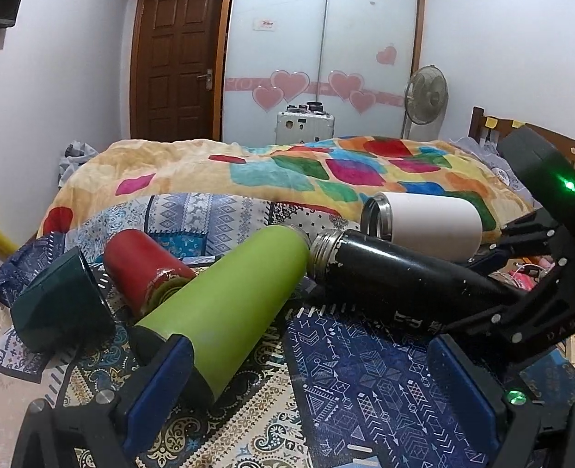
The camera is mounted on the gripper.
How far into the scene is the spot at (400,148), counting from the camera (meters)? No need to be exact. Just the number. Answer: 1.03
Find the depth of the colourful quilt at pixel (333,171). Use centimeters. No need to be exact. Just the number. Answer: 75
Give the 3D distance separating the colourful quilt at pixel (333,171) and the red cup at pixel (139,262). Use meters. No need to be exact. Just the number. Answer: 0.62
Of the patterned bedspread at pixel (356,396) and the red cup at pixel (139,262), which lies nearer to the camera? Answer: patterned bedspread
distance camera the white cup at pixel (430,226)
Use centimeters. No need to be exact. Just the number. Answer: 27
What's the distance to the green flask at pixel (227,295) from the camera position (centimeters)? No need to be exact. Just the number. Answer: 17
